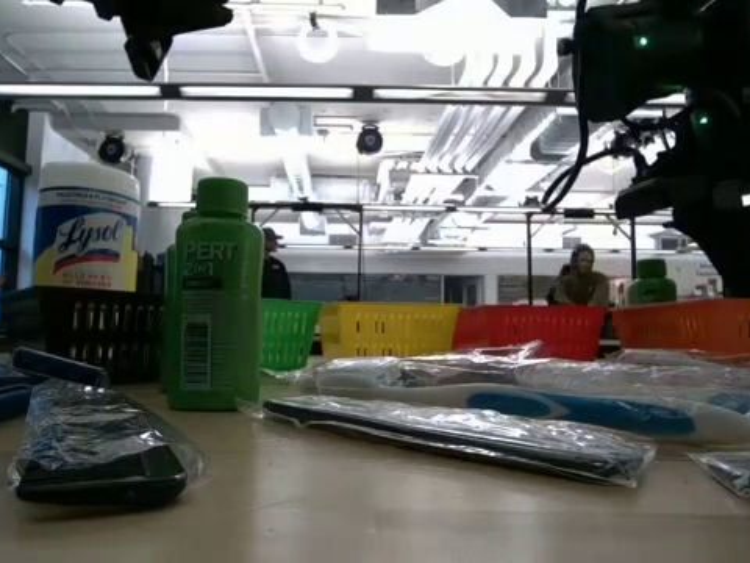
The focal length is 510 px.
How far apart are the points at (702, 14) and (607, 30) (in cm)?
7.3
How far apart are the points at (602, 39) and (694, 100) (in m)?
0.088
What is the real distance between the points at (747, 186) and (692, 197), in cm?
7.1
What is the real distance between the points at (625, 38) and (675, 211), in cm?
11.7
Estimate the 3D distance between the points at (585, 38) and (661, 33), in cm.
4.8
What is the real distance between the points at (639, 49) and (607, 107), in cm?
3.9
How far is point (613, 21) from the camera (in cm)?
35.1
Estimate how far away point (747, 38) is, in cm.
33.8
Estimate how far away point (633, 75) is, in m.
0.334
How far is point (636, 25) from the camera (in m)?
0.335
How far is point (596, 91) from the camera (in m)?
0.359
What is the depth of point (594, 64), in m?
0.355
